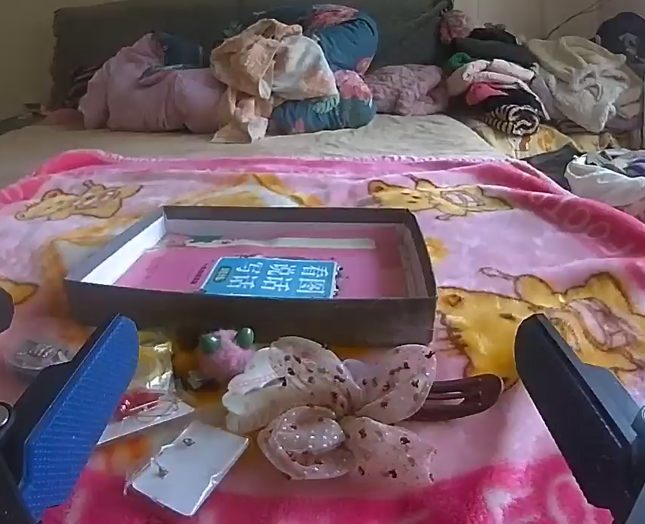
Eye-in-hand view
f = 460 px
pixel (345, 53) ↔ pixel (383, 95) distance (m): 0.34
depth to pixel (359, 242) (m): 0.53
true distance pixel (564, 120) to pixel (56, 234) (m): 1.77
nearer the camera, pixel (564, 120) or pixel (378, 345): pixel (378, 345)
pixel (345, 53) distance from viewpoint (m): 1.47
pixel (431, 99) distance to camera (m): 1.84
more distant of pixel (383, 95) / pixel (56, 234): pixel (383, 95)
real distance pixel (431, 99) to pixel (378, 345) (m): 1.73
